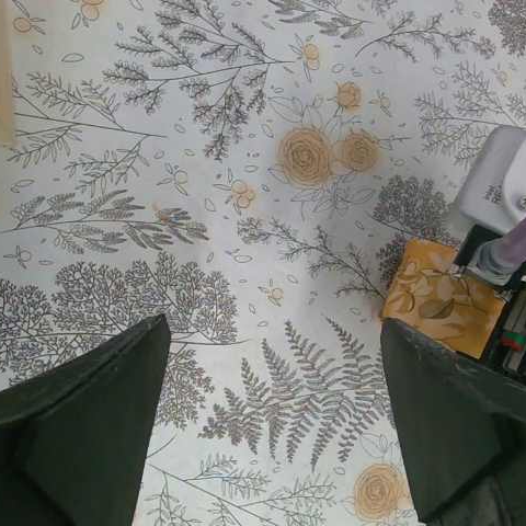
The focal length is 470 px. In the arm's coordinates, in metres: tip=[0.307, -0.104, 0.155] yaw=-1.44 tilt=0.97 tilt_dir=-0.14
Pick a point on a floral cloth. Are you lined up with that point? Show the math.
Floral cloth: pixel (253, 132)
Spot straight below the gripper: (185, 309)
Offset right in the picture ≈ 0.042 m
Offset up in the picture ≈ 0.112 m
Picture right, in the arm's axes = (cos(yaw), sin(yaw)) = (cos(-1.44), sin(-1.44)) = (0.130, -0.991)
Picture up, in the arm's axes = (-sin(yaw), cos(yaw)) = (0.991, 0.130)
Move = offset right × picture right + offset up × picture up = 0.042 × (0.130, -0.991) + 0.112 × (0.991, 0.130) = (0.116, -0.027) m
New position = tip + move = (0.307, -0.104) + (0.116, -0.027) = (0.423, -0.131) m
Length of the move = √(0.116² + (-0.027)²) = 0.119 m
Lined up (within 0.02 m)? 0.119 ≥ 0.02, so no
